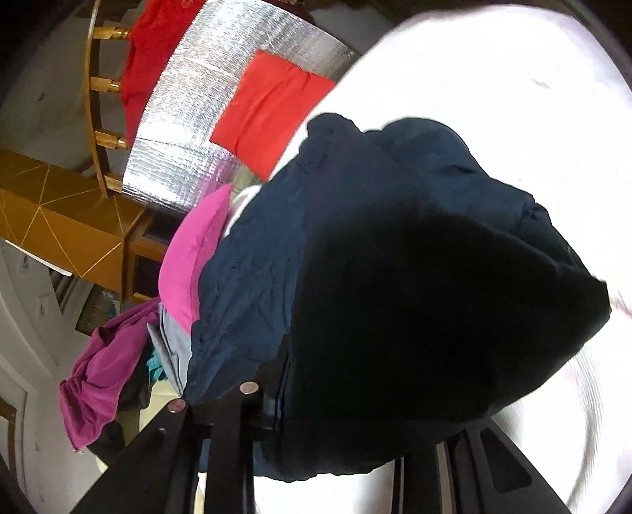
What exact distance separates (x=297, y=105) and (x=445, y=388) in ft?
2.471

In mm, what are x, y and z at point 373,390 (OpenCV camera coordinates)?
(16, 36, 69)

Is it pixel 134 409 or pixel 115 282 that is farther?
pixel 115 282

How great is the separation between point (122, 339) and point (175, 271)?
45.8 centimetres

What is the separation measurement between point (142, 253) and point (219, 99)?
2.337 ft

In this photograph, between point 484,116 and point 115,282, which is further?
point 115,282

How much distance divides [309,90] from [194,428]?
773 mm

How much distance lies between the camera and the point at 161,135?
70.5cm

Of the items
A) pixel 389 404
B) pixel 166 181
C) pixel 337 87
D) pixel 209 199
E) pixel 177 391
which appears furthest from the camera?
pixel 166 181

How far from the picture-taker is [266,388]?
0.079 metres

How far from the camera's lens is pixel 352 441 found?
0.209 feet

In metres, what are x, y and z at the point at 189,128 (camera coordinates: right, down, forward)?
(-0.522, -0.590, 0.729)

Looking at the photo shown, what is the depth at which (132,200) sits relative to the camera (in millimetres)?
858

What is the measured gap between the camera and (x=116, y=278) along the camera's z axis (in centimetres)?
87.8

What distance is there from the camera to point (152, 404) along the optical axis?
63.8cm

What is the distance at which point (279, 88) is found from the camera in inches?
23.01

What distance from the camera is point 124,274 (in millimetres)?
876

